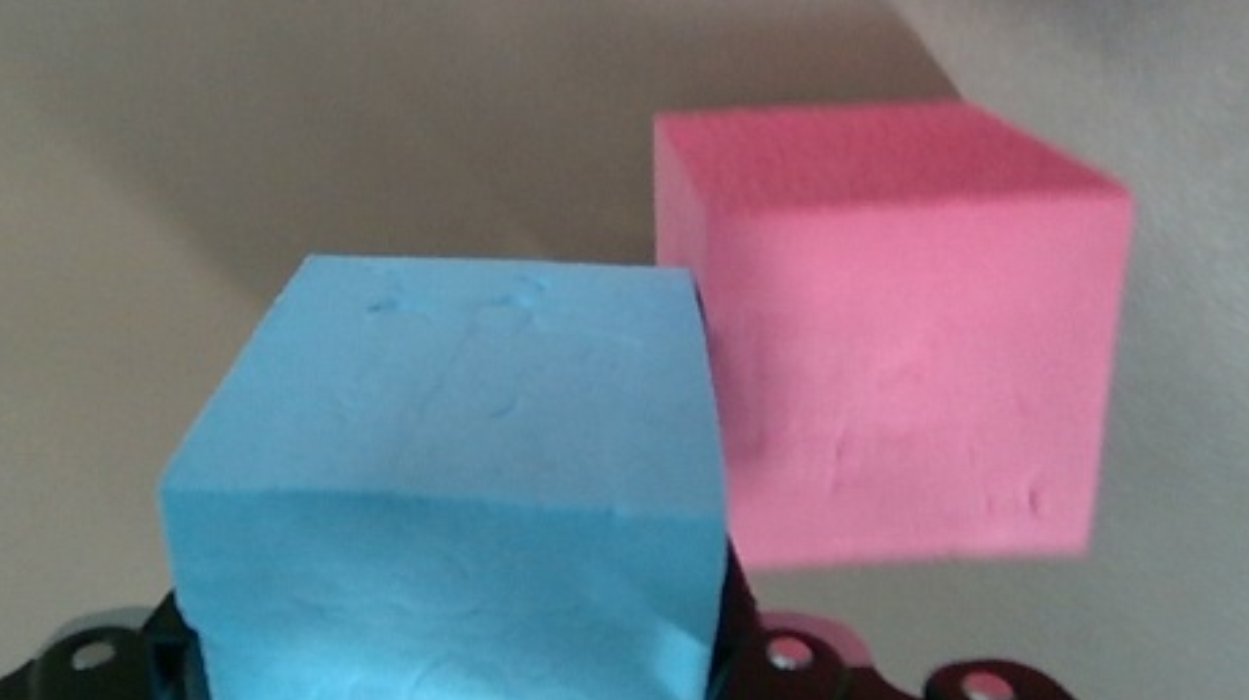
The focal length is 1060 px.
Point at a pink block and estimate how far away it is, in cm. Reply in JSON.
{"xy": [905, 264], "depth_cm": 15.2}
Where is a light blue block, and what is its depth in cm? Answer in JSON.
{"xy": [446, 527], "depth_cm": 10.9}
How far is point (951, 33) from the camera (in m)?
0.196
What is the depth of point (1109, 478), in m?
0.219
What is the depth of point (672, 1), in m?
0.202
